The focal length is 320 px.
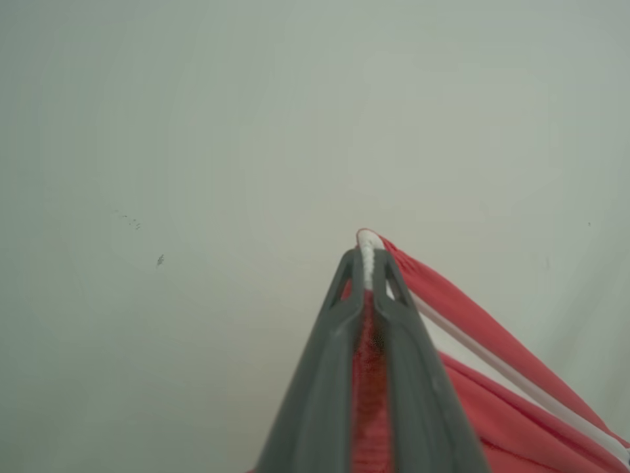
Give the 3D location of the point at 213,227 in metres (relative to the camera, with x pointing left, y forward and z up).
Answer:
(0.123, 0.410, 0.011)

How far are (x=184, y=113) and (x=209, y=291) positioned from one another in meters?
0.210

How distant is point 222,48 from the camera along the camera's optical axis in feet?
1.240

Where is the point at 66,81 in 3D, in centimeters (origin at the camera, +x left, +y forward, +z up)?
(23.3, 32.2, 14.5)

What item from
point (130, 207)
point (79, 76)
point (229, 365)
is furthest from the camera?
point (229, 365)

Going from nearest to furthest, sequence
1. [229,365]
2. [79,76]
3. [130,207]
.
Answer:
[79,76]
[130,207]
[229,365]

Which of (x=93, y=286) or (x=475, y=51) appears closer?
(x=93, y=286)

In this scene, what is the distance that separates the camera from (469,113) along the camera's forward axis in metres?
0.456

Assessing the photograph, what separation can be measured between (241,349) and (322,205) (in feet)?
0.728

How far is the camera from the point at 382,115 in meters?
0.431

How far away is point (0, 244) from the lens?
10.10 inches

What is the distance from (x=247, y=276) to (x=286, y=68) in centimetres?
26.5

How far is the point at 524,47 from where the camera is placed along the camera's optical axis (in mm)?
454

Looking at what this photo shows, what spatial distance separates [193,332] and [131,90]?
0.281 m

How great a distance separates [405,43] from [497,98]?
0.168 m

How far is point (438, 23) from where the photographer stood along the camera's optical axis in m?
0.424

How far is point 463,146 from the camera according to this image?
18.31 inches

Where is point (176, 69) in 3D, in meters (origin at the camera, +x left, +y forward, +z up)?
(0.147, 0.363, 0.180)

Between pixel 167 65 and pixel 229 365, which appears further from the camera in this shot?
pixel 229 365

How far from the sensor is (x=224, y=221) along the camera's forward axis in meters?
0.412

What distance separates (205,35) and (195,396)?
44.1 centimetres

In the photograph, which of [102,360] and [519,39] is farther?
[519,39]

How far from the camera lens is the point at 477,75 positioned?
449mm
